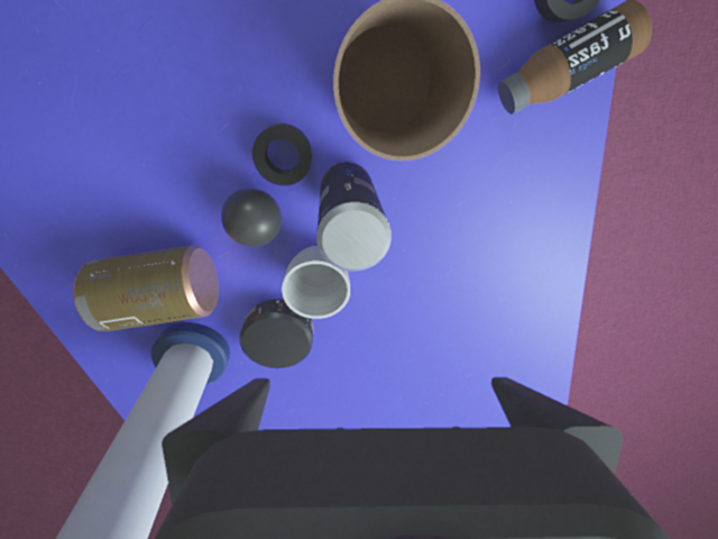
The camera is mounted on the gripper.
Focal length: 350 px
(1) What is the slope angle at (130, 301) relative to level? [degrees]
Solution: 12
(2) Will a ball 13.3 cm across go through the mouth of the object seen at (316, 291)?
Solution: no
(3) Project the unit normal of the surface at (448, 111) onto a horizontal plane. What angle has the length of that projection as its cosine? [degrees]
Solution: 1
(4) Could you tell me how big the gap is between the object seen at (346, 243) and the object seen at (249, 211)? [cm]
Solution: 4.1
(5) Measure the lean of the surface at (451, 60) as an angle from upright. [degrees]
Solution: 1
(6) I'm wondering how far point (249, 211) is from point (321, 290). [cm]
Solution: 12.7
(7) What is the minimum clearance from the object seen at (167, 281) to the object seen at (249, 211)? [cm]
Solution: 3.8
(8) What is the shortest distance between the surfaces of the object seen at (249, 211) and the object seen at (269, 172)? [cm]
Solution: 1.0
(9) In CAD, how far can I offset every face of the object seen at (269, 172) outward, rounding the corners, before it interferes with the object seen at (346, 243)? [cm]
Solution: 1.6
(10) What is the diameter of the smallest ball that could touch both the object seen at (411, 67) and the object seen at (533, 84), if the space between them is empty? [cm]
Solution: 5.6
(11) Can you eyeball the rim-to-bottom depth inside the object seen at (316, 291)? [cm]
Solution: 5.5
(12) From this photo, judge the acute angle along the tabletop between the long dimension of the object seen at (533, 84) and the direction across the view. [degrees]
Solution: 28
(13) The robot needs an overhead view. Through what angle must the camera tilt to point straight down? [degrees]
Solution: 29
